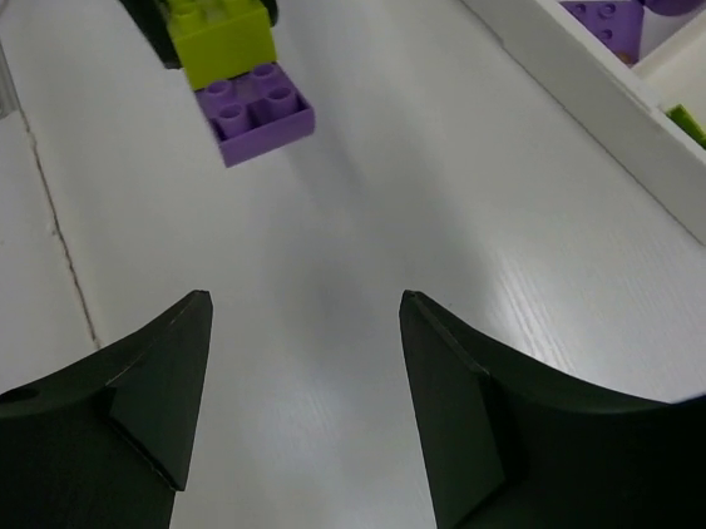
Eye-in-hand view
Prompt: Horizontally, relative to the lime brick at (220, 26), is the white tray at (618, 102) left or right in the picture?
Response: Right

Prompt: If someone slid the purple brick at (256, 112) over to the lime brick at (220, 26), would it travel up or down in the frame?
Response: Up

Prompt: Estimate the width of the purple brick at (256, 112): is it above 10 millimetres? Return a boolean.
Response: True

